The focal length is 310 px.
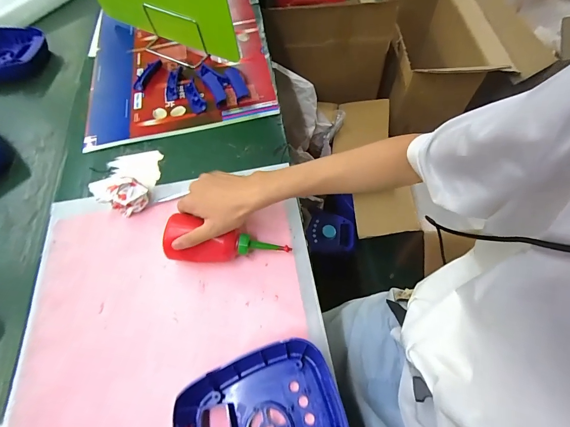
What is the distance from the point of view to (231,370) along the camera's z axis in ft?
1.220

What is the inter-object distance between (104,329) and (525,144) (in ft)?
1.700

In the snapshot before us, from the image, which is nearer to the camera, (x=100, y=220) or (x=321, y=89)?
(x=100, y=220)

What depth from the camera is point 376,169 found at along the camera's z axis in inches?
16.02

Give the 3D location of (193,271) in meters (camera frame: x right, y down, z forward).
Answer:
(-0.133, 0.085, 0.456)

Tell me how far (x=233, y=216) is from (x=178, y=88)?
1.256 feet

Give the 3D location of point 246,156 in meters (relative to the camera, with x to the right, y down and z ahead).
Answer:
(-0.069, -0.102, 0.558)

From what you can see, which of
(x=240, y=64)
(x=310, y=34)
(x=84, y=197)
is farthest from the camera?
(x=310, y=34)

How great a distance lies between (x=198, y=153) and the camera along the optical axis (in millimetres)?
568

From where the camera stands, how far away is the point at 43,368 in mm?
405

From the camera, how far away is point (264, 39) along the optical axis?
69.7 cm

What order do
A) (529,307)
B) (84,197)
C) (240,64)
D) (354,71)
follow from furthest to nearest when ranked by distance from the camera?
(354,71), (240,64), (84,197), (529,307)

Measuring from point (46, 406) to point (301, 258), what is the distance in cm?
36.7

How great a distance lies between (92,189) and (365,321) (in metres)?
0.529

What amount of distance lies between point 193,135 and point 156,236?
0.208 meters

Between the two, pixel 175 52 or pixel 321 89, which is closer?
pixel 175 52

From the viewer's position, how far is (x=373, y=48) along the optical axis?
1152 mm

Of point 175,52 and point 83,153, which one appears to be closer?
point 83,153

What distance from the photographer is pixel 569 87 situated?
21.4 centimetres

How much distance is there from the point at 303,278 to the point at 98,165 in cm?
42.5

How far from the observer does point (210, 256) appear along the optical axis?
0.431m

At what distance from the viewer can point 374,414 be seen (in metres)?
0.491

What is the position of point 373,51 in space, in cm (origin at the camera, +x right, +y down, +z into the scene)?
(32.9, -60.3, 116.5)
